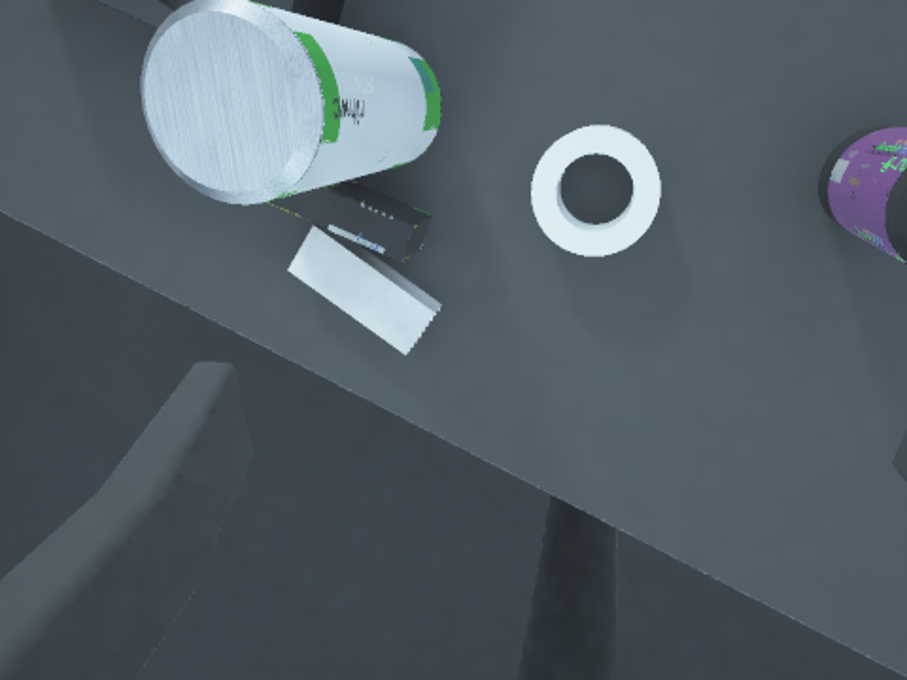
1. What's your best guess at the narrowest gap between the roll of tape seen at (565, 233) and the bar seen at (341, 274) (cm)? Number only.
6.5
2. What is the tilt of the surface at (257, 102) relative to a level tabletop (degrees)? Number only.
0
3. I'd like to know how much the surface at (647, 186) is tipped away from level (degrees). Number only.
0
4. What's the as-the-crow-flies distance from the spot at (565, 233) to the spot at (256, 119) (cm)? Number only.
14.5
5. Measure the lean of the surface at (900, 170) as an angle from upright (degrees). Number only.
0
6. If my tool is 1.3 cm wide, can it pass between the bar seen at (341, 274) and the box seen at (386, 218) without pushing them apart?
No
